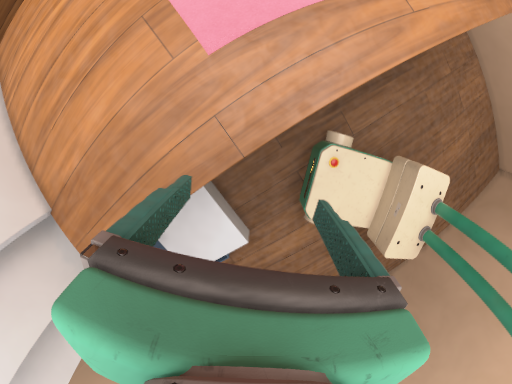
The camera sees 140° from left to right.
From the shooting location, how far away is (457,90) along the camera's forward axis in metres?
0.855

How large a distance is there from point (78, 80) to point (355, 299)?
1.651 ft

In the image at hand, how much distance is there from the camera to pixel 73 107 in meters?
0.280

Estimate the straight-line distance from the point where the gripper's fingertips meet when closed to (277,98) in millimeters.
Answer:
169

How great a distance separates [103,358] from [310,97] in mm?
339

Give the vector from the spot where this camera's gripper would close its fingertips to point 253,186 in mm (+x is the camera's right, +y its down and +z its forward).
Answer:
(-12, -36, 907)

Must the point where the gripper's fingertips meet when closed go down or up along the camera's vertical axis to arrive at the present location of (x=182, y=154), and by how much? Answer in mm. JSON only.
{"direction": "up", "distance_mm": 67}

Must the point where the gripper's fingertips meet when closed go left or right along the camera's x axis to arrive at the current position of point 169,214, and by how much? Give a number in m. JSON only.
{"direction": "left", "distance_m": 0.064}

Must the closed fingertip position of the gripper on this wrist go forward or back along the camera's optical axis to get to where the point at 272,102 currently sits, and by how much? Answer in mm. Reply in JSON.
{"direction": "forward", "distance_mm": 82}

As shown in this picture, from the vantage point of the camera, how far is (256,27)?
248 mm

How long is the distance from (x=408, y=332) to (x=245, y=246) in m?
1.236

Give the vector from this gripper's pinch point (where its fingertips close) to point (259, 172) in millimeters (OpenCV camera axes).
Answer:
(20, -108, 880)

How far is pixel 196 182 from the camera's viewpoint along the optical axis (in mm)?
333

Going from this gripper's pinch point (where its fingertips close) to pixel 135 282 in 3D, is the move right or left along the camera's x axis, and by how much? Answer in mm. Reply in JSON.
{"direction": "left", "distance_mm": 39}

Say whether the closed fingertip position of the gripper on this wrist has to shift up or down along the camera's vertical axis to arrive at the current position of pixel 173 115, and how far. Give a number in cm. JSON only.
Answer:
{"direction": "up", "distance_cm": 12.7}

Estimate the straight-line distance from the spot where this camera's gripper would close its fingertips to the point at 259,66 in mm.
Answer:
202

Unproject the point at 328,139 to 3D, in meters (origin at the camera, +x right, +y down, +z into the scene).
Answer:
(0.345, -0.250, 0.934)

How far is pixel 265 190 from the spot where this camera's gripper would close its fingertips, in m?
0.915

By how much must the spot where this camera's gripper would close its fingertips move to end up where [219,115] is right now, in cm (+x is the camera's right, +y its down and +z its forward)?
(-5.3, -12.2, 8.9)

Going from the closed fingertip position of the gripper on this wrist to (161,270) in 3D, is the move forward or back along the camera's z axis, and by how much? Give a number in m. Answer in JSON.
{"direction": "back", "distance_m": 0.144}
